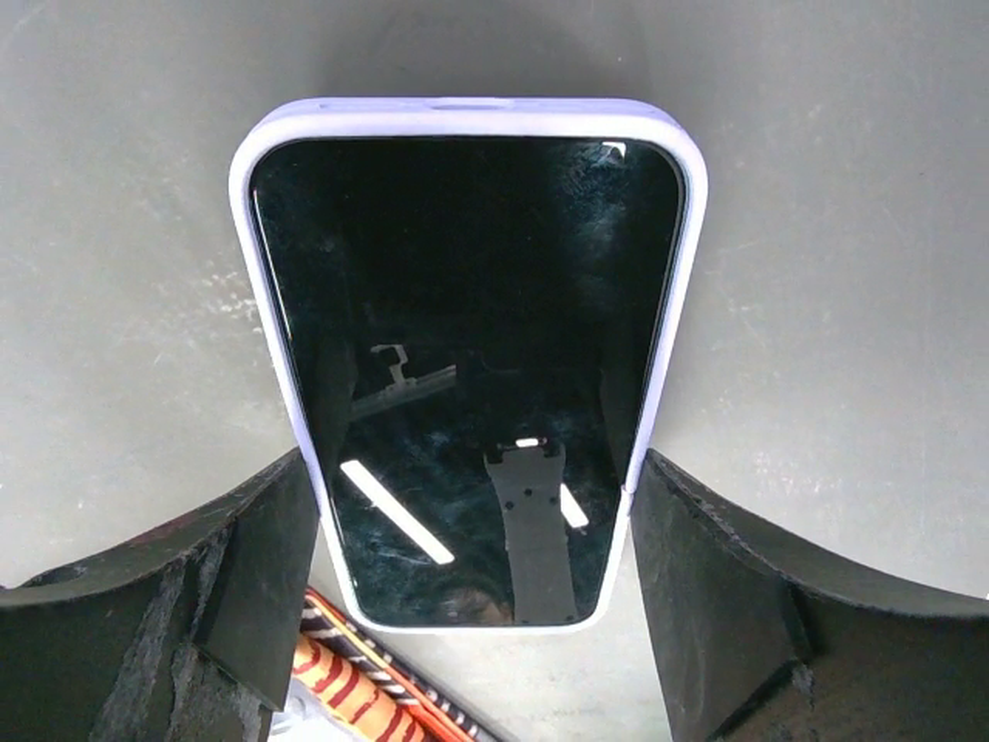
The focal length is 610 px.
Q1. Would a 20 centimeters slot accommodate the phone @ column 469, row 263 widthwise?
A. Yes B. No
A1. A.

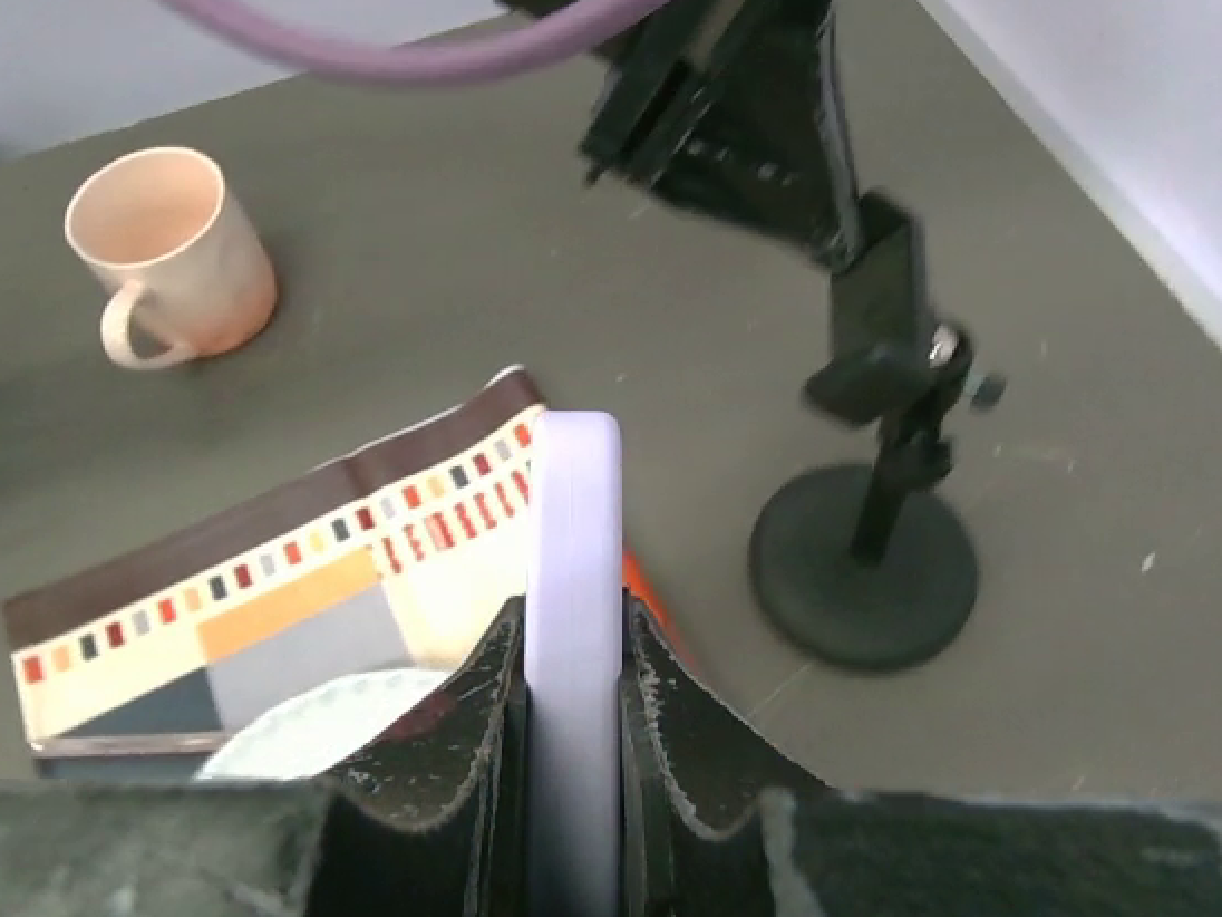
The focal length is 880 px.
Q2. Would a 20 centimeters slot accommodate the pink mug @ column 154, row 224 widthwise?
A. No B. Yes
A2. B.

